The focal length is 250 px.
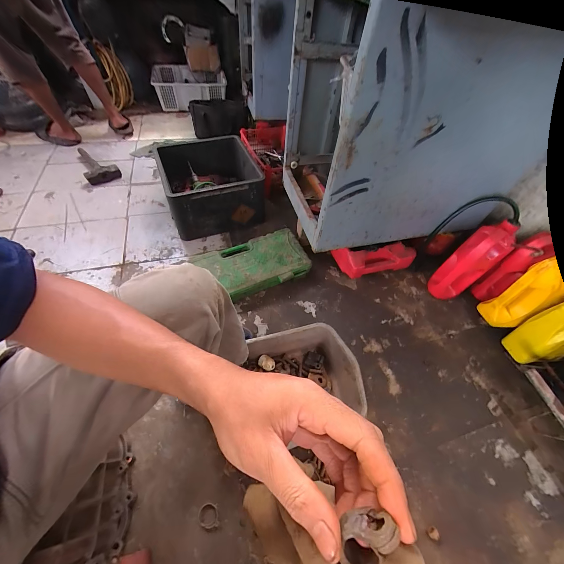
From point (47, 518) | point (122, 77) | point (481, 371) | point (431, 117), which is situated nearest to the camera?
point (47, 518)

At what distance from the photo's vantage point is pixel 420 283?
0.958m

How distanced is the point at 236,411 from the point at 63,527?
1.598 ft

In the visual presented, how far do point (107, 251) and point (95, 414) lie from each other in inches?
32.97

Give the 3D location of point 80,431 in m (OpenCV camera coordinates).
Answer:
(-0.231, 0.172, 0.282)

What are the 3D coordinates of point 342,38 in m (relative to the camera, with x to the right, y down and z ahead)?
(0.151, -0.612, 0.615)

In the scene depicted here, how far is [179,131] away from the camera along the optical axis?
147.9 cm

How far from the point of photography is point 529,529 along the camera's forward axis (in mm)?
553

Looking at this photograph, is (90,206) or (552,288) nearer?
(552,288)

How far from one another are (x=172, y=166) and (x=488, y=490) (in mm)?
1437

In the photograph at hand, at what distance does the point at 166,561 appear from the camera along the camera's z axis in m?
0.487

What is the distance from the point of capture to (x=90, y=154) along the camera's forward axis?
1.216 meters

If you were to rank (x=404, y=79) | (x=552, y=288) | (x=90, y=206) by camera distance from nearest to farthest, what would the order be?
(x=404, y=79)
(x=552, y=288)
(x=90, y=206)

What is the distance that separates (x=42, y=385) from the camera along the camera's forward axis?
257 millimetres

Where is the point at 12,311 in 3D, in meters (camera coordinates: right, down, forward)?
(-0.226, 0.025, 0.206)

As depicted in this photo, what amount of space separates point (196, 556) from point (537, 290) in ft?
3.545

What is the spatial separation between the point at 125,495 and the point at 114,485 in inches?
1.57

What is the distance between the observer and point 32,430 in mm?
262

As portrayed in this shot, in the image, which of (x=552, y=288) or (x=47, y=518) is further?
(x=552, y=288)

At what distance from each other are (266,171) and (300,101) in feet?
1.352

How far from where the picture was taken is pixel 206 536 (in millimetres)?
512

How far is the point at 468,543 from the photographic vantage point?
53.1 centimetres

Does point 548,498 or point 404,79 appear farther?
point 548,498
